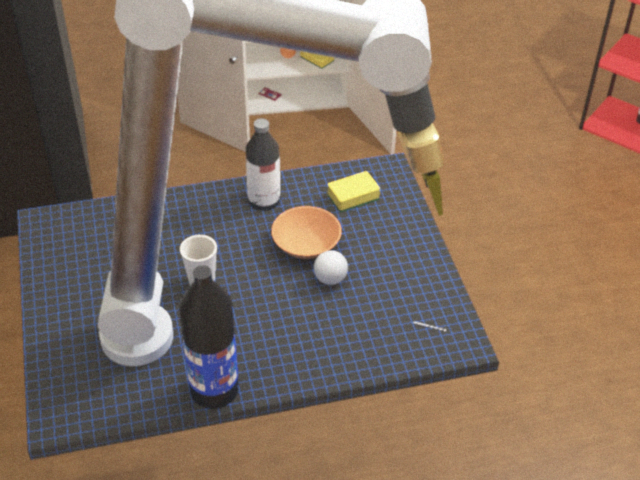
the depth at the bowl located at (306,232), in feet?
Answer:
around 6.9 feet
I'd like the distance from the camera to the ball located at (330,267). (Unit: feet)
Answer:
around 6.5 feet
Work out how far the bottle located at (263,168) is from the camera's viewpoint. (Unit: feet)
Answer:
around 6.8 feet
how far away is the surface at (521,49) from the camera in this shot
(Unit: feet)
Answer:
around 13.9 feet
